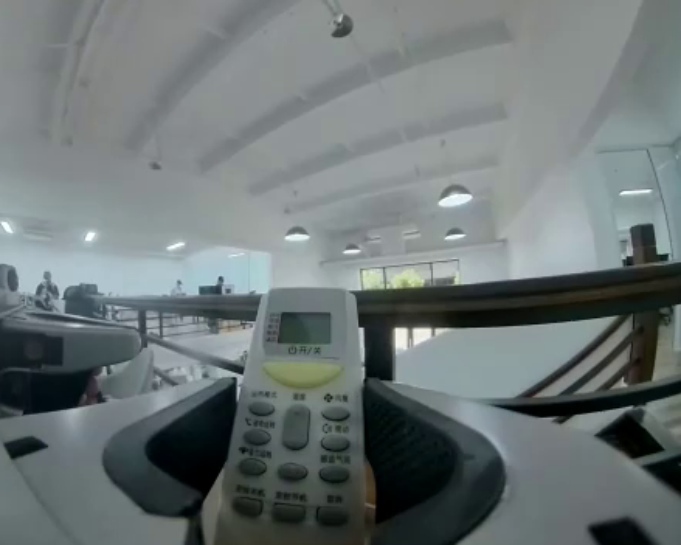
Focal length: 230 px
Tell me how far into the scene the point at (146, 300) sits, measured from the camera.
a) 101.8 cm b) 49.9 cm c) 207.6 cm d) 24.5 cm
a
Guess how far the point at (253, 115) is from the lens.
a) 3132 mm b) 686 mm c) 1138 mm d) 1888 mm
a
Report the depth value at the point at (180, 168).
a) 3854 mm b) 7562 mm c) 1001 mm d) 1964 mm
a
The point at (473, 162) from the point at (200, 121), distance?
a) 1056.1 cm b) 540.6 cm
b
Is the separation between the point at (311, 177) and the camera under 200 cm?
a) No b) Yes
a
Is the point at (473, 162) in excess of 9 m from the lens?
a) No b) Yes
a
